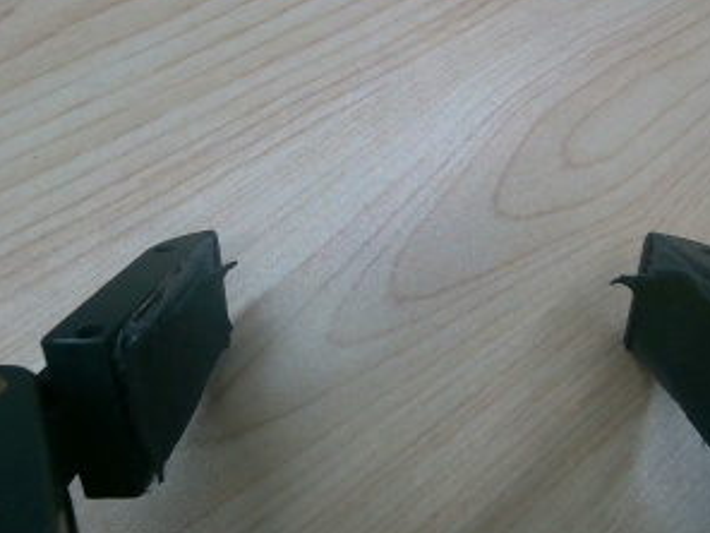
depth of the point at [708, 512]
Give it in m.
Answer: 0.092 metres
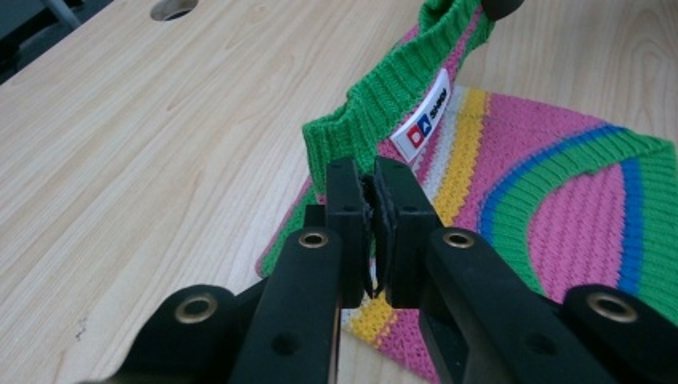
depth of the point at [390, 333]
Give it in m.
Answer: 0.149 metres
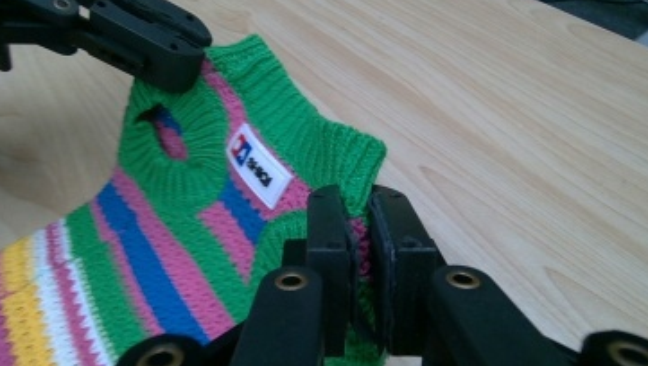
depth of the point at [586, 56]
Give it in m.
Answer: 0.255 metres
